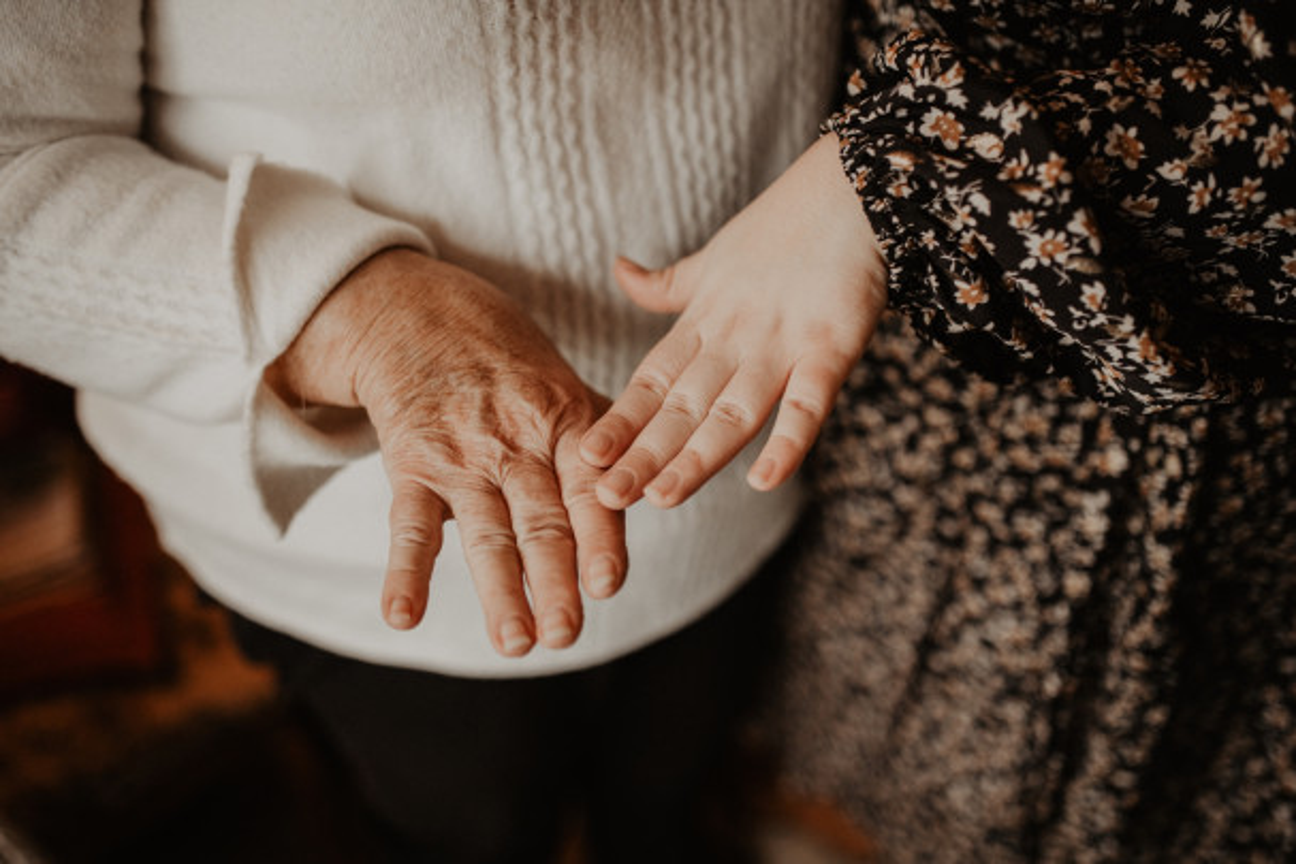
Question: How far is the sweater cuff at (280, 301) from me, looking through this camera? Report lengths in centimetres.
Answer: 38.8

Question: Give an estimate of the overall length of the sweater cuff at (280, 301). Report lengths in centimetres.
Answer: 13.5

